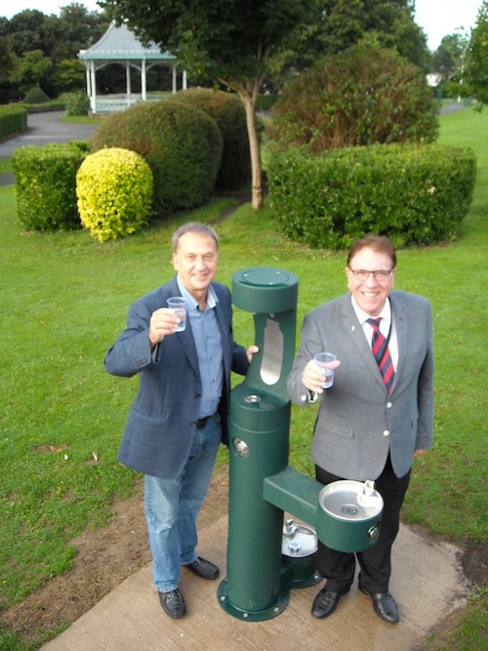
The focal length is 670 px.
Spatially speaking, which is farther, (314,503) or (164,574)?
(164,574)

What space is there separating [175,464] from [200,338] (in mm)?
577

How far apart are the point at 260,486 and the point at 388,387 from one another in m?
0.73

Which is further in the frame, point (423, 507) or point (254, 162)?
point (254, 162)

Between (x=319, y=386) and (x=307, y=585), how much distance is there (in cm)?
156

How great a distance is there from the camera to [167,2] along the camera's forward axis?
9766 millimetres

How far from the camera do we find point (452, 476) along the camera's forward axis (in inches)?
178

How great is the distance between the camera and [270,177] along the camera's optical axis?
34.6 feet

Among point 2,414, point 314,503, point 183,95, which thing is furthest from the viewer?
point 183,95

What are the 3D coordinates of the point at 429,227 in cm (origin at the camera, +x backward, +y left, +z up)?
(-978, -271, 142)

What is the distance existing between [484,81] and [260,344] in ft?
29.7

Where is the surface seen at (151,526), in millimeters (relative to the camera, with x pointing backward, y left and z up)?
(-3205, 441, -961)

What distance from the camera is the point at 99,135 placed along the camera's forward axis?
38.9 ft

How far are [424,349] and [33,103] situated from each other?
48.2 metres

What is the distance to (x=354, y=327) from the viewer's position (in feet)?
9.27

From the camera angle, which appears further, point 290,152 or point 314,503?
point 290,152

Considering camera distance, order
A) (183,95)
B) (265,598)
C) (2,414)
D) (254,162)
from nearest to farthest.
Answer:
(265,598), (2,414), (254,162), (183,95)

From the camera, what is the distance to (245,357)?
324 cm

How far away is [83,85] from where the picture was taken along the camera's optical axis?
172 feet

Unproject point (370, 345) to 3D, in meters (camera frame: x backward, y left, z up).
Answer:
(-2.83, -0.53, -0.08)

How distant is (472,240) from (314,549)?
311 inches

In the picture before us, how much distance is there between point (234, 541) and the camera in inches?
126

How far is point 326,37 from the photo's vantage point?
3077 cm
